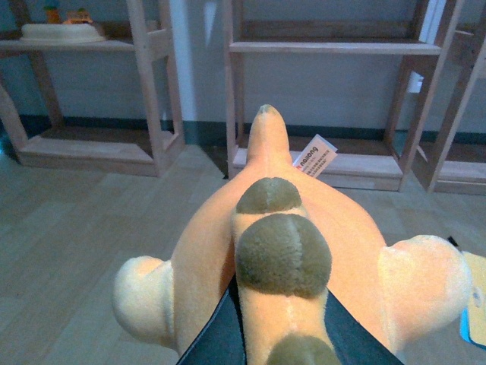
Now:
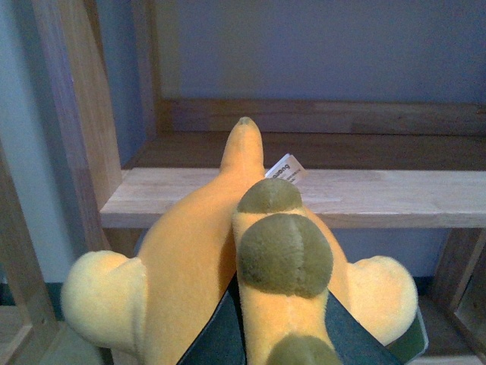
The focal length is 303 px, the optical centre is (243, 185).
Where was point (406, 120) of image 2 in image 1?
out of view
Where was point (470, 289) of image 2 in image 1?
out of view
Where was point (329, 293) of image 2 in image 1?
on the gripper
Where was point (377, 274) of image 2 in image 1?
moved
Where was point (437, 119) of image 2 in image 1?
out of view
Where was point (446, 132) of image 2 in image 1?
out of view
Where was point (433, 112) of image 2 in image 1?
out of view
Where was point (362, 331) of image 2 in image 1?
on the gripper
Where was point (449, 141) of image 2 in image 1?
out of view
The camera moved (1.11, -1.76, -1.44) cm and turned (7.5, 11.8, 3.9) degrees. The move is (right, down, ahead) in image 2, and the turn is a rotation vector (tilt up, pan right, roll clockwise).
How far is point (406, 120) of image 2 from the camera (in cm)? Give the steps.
In image 1: out of view, so can't triangulate
Estimated depth ≈ 54.4 cm
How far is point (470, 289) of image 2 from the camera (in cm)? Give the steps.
In image 1: out of view, so can't triangulate
Estimated depth ≈ 64.9 cm
